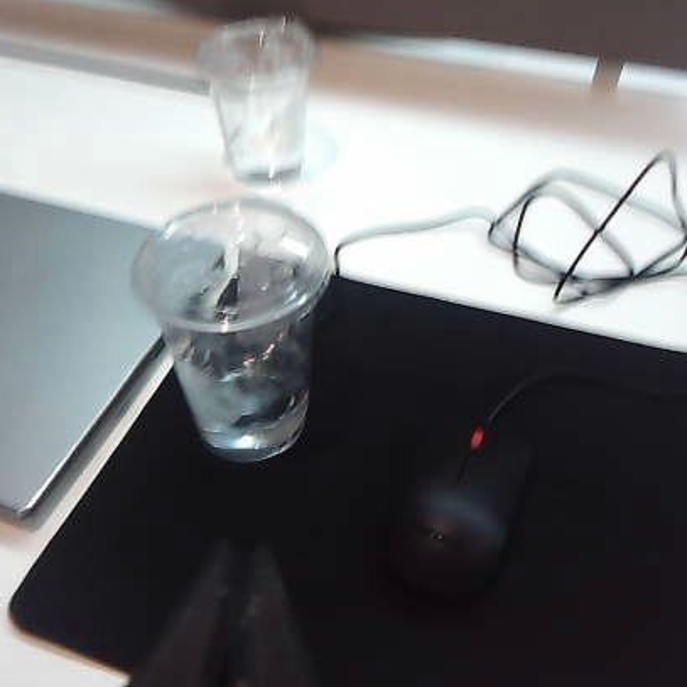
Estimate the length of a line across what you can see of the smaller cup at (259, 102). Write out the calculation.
True size ≈ 12.8 cm
Edges: (254, 18), (264, 182)
Apparent size = √((264 - 254)² + (182 - 18)²) = 164 px
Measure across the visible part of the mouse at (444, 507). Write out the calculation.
True size ≈ 5.3 cm
Edges: (403, 495), (510, 527)
Apparent size = √((510 - 403)² + (527 - 495)²) = 112 px
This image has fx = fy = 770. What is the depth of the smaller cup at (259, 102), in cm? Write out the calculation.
Depth = focal length · true size / apparent size = 770 · 12.8 / 164 = 60.1 cm
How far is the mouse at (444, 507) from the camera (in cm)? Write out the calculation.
Depth = focal length · true size / apparent size = 770 · 5.3 / 112 = 36.4 cm
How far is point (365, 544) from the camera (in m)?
0.39
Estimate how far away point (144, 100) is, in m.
0.75
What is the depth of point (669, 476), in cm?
41.4
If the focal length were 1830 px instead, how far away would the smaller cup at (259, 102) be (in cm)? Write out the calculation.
Depth = focal length · true size / apparent size = 1830 · 12.8 / 164 = 142.8 cm
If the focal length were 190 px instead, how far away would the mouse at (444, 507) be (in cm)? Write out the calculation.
Depth = focal length · true size / apparent size = 190 · 5.3 / 112 = 9.0 cm
